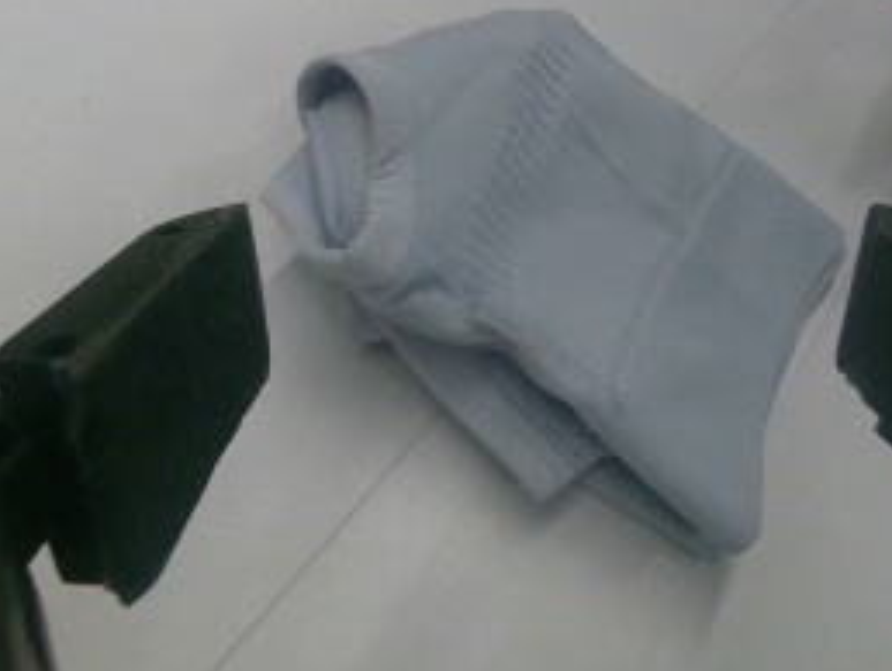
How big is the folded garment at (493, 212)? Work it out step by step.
Physical span ~ 17.9 cm
Edge pixels: (305, 70), (766, 418)
Span in the image = sqrt((766 - 305)**2 + (418 - 70)**2) = 578 px
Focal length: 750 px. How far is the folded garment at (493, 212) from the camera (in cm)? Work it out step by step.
Distance = focal length * physical span / span in the image = 750 * 17.9 / 578 = 23.2 cm
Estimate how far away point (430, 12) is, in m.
0.340
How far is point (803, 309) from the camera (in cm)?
27.7
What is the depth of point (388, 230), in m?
0.197
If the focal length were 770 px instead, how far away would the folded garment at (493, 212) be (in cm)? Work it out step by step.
Distance = focal length * physical span / span in the image = 770 * 17.9 / 578 = 23.8 cm
